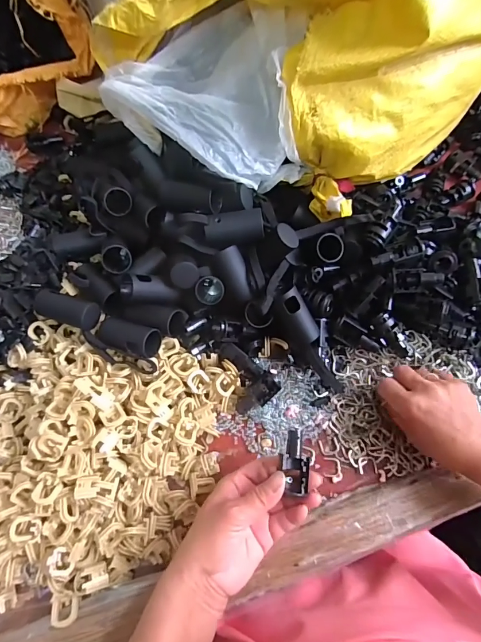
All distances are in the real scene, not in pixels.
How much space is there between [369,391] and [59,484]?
1.058 feet

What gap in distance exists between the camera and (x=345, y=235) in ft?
1.363

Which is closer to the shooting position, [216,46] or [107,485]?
[107,485]

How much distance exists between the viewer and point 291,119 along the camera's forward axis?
14.77 inches

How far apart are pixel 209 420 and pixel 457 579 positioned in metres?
0.295

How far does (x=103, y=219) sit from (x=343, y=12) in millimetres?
321

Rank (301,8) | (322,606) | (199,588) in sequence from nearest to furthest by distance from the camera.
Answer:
(199,588) → (322,606) → (301,8)

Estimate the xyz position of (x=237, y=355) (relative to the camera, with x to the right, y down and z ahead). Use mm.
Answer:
(-3, 38, 412)

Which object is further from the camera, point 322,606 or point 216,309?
point 216,309

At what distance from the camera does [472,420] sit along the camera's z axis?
33.1cm

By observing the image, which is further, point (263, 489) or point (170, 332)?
point (170, 332)

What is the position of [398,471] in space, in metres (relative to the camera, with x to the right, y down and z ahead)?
(0.160, 0.153, 0.379)

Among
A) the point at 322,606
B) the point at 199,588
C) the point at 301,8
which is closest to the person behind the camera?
the point at 199,588

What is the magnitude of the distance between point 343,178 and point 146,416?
0.350 m

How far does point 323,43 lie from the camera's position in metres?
0.346

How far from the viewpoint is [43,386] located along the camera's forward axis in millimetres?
395

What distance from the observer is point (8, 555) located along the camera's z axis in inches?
13.27

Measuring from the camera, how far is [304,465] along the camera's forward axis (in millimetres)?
320

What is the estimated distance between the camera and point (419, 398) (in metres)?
0.341

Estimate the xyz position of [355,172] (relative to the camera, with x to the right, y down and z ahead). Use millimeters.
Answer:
(129, -166, 417)

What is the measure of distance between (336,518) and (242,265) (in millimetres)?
265

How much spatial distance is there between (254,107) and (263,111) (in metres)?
0.011

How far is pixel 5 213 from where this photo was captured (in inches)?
19.87
